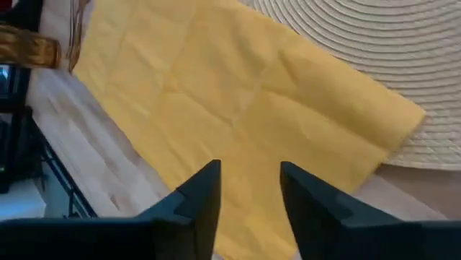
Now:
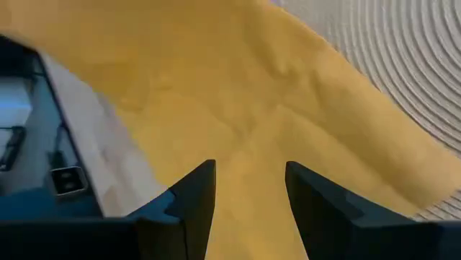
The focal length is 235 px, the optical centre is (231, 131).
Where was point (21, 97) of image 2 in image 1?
[35, 197]
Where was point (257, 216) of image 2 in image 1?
[250, 194]
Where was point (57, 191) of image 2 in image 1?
hidden
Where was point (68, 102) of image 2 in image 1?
[74, 168]
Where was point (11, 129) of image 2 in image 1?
hidden
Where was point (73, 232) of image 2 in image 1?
on the gripper
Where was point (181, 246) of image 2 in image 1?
on the gripper
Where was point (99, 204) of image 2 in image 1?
hidden
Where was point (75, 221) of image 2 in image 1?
on the gripper
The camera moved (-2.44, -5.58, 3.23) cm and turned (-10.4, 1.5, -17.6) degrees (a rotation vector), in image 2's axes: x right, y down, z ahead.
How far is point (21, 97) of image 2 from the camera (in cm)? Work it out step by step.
Same point in image 1: (35, 197)
Lens distortion: small
Corrected for the turn = (35, 197) rotated by (10.4, -1.5, 17.6) degrees = (22, 91)
Shift in y = 91 - 97 = -6 px, too small to triangulate
Estimated depth ≈ 242.1 cm
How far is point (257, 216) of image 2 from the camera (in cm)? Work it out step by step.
Same point in image 1: (250, 194)
Lens distortion: small
Corrected for the turn = (250, 194) rotated by (10.4, -1.5, 17.6) degrees = (230, 152)
Shift in y = 152 - 216 = -64 px
Pixels from centre = 152 - 131 = 21 px
Depth = (focal length · move down - pixels from centre · move ahead) / shift = (235 · (-5.58) - 21 · 3.23) / (-64) = (-1311.3 - 67.83) / (-64) = -1379.13 / (-64) = 21.5 cm
